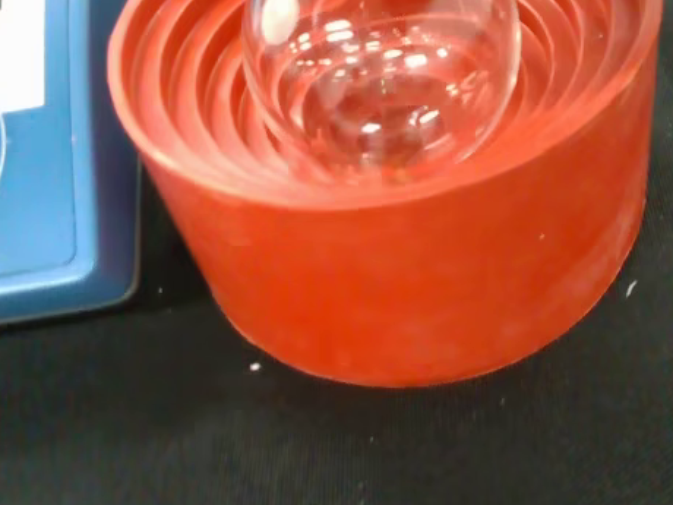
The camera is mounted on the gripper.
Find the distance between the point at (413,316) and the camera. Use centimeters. 14.6 centimeters, roughly.
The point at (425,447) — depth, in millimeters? Around 154 millimeters.
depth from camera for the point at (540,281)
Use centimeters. Close to 14.8 centimeters.
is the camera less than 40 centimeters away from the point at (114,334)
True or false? True
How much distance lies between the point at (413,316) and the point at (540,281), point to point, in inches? Roughly 0.9 inches.
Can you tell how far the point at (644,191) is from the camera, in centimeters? Approximately 17.1 centimeters.
